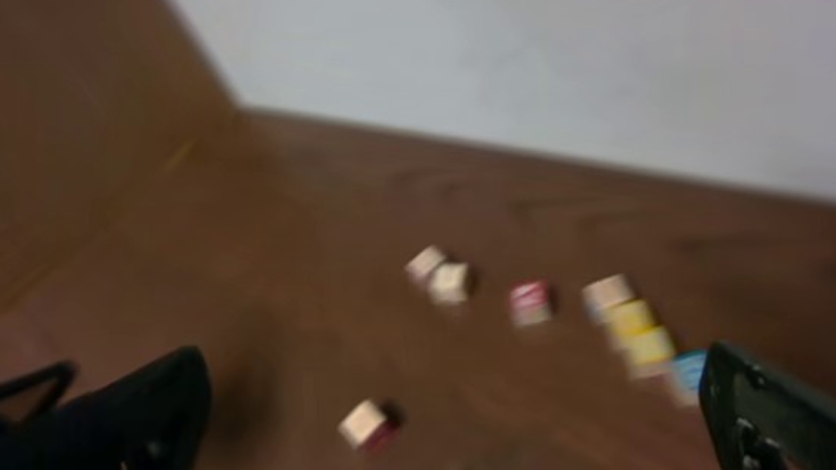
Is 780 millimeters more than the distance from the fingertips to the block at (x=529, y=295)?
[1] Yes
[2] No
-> 1
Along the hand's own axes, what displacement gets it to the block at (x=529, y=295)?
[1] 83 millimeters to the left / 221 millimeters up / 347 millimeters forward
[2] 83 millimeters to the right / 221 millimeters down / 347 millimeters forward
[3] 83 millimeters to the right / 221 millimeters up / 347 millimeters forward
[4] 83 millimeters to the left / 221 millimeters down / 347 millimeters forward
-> 2
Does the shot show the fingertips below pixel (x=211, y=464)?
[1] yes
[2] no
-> 2
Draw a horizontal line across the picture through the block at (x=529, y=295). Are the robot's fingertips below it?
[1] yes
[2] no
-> 1
